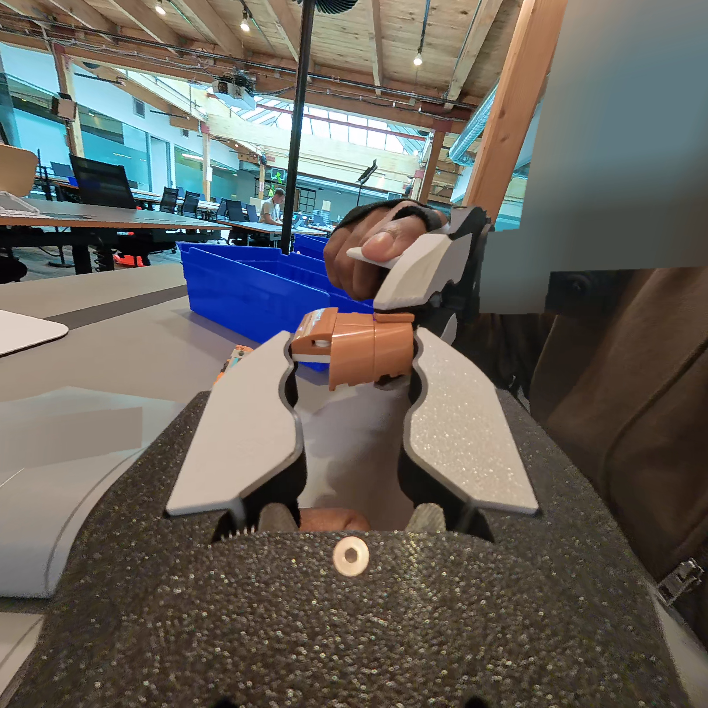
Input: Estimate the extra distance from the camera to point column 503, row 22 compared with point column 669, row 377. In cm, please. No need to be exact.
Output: 308 cm
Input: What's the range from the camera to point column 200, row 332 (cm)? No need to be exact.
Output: 42 cm
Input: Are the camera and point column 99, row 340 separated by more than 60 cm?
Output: no
